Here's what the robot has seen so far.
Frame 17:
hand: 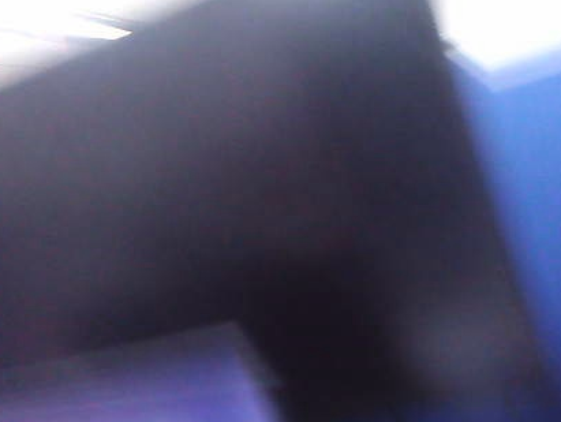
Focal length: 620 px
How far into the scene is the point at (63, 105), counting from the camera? 19.3 inches
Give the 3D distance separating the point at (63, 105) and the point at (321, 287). 9.5 inches
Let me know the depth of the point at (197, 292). 19.5 inches
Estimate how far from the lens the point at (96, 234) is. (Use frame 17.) 20.2 inches
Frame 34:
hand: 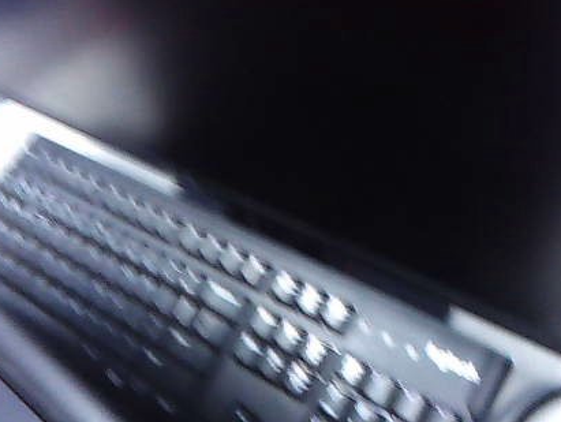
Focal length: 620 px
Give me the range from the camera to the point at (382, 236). 10.8 inches
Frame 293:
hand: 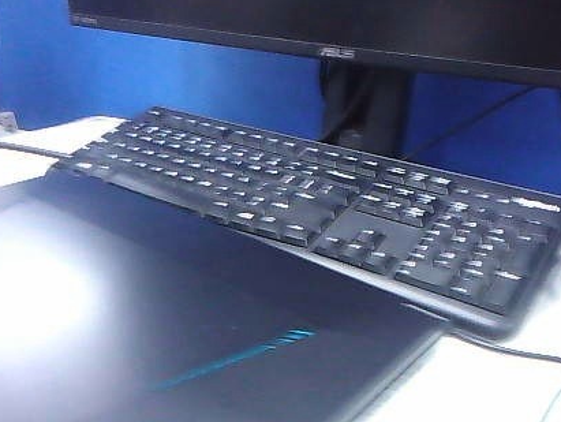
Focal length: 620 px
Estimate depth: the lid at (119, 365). 11.4 inches
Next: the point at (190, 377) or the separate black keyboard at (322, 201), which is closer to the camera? The point at (190, 377)
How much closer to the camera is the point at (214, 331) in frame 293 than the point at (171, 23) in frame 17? 4.8 inches
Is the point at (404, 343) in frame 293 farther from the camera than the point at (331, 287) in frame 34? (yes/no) No
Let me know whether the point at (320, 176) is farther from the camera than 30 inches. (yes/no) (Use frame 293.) No
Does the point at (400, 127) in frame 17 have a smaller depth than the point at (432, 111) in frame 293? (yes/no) Yes
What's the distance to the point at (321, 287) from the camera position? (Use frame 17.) 17.9 inches
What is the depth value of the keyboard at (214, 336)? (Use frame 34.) 15.9 inches
